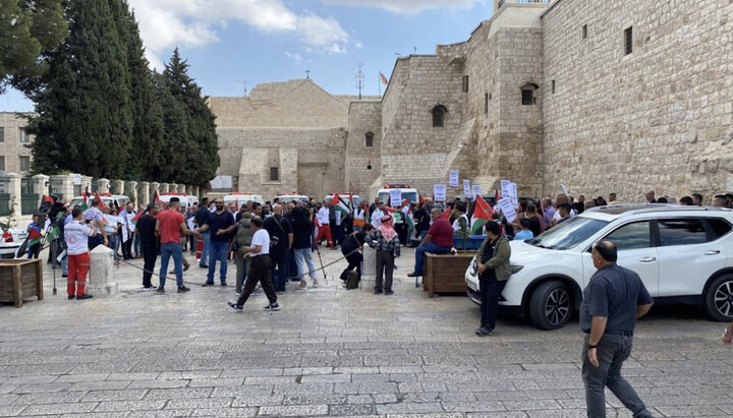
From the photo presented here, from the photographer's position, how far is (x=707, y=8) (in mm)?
13133

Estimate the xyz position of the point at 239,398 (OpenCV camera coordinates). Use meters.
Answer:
(-1.11, 1.66, 4.84)

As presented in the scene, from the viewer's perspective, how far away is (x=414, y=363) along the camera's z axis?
580 cm

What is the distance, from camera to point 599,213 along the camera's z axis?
7922 millimetres

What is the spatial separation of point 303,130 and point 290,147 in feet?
6.78

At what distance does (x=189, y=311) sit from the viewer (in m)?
8.38

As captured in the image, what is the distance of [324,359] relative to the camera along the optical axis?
235 inches

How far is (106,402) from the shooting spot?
4773 mm

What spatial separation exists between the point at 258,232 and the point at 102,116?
821 inches

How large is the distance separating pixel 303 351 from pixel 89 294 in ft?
17.0

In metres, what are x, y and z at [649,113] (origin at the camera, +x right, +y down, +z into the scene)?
(8.03, -2.72, 15.68)

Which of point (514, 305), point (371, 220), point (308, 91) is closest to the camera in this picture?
point (514, 305)

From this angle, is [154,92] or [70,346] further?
[154,92]

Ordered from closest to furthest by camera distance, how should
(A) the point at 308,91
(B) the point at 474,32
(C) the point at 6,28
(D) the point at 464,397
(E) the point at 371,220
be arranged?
1. (D) the point at 464,397
2. (E) the point at 371,220
3. (C) the point at 6,28
4. (B) the point at 474,32
5. (A) the point at 308,91

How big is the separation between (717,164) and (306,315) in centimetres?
1009

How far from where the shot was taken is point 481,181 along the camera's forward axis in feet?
87.0

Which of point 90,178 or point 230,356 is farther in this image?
point 90,178

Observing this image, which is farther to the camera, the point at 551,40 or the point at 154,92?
the point at 154,92

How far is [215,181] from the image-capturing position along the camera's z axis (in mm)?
50219

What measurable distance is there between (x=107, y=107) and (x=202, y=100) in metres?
15.9

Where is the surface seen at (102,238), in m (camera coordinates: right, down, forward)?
(-5.63, 0.63, 11.76)

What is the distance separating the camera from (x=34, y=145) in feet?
83.7

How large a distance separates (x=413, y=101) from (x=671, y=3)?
1815 cm
